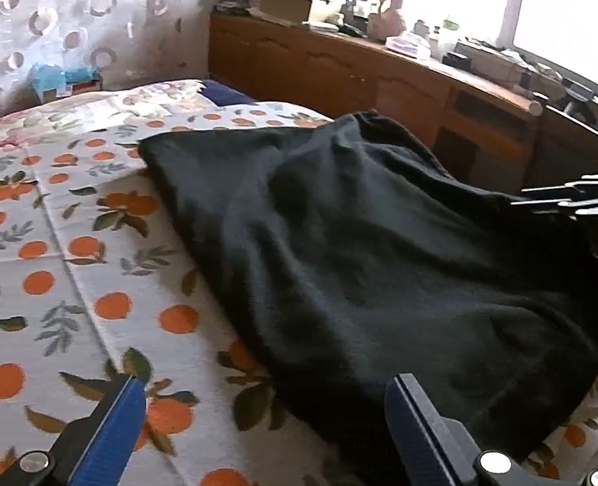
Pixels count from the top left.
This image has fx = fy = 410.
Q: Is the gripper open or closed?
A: it is open
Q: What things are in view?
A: dark cloth, patterned sheet, wooden cabinets, gripper fingers
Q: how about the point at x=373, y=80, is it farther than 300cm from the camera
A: no
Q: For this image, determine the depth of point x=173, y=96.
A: 134cm
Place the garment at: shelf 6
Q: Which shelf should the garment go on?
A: The garment should go on shelf 6.
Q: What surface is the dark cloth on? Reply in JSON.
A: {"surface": "white sheet with orange fruit and leaf print"}
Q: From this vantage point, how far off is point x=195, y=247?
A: 24cm
